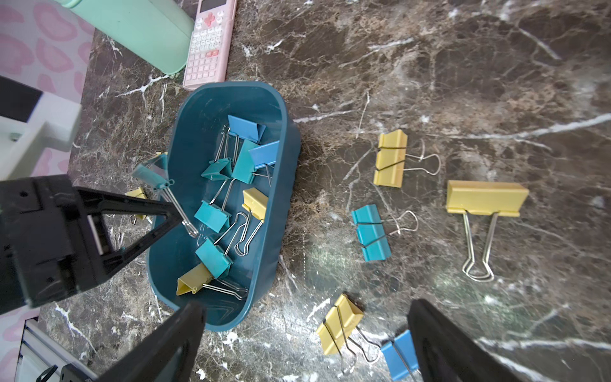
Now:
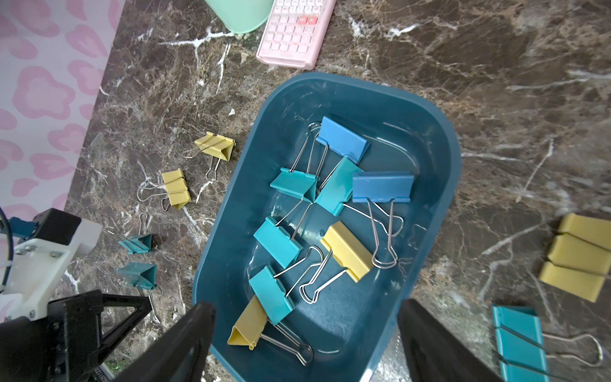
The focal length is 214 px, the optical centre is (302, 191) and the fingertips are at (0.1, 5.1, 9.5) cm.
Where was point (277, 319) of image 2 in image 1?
[218, 273]
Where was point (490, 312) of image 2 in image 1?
[354, 218]
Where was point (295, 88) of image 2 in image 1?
[198, 98]
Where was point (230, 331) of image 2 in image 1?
[176, 284]
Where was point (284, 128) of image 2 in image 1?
[203, 131]
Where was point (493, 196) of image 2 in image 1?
[343, 139]
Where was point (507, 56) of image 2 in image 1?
[336, 46]
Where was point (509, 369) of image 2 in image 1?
[367, 250]
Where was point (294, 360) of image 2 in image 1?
[231, 298]
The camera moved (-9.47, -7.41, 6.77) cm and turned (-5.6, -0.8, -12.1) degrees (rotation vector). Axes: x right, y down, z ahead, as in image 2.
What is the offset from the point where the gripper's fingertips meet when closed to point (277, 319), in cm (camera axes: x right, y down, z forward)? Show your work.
Same point in image 1: (218, 273)
Lens distortion: small
Without the rotation = (218, 273) rotated by (5.6, 0.8, 12.1) degrees = (211, 231)
Shift in y = 231 − 319 = -88 px
Pixels from centre = 231 − 191 = 40 px
Depth = (focal length × move down − pixels from centre × move ahead) / shift = (214 × (-7.41) − 40 × 6.77) / (-88) = (-1585.74 − 270.8) / (-88) = -1856.54 / (-88) = 21.1 cm
Right of the camera ≈ -2.5 cm
Down from the camera ≈ 11.7 cm
From the fingertips = (right, down, depth) − fingertips = (-2.5, 11.7, 21.1) − (0.1, 5.1, 9.5) = (-2.6, 6.6, 11.6) cm
Between the fingers? no
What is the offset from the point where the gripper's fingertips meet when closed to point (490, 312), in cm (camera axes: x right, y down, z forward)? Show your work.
Same point in image 1: (354, 218)
Lens distortion: small
Without the rotation = (354, 218) rotated by (5.6, 0.8, 12.1) degrees = (352, 208)
Shift in x = 352 − 490 = -138 px
Pixels from centre = 352 − 302 = 50 px
Depth = (focal length × move right − pixels from centre × move ahead) / shift = (214 × (-9.47) − 50 × 6.77) / (-138) = (-2026.58 − 338.5) / (-138) = -2365.08 / (-138) = 17.1 cm
Right of the camera ≈ 15.0 cm
Down from the camera ≈ 9.0 cm
From the fingertips = (right, down, depth) − fingertips = (15.0, 9.0, 17.1) − (0.1, 5.1, 9.5) = (14.9, 3.9, 7.6) cm
Between the fingers? no
